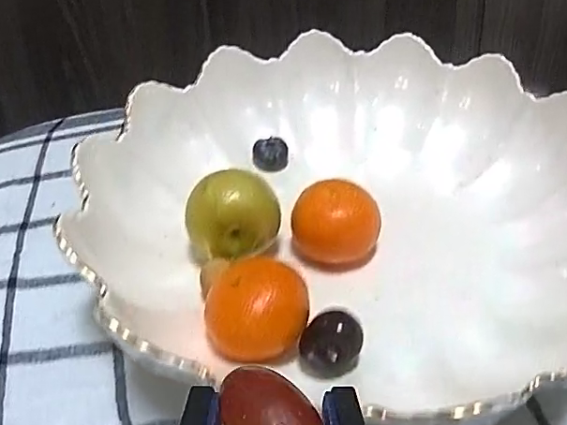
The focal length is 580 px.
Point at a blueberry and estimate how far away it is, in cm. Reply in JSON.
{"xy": [271, 153], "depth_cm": 35.3}
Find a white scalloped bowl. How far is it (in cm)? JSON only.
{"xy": [513, 219], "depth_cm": 30.8}
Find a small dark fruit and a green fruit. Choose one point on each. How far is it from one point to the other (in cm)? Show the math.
Small dark fruit: at (332, 343), depth ≈ 23.5 cm
Green fruit: at (233, 212), depth ≈ 27.5 cm
Difference in the image plane ≈ 7.1 cm
Depth difference = 27.5 - 23.5 = 4.0 cm
Total distance = sqrt(difference in the image plane^2 + depth difference^2) = sqrt(7.1^2 + 4.0^2) = 8.1 cm
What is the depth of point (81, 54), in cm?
61.5
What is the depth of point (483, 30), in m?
0.55
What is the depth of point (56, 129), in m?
0.43
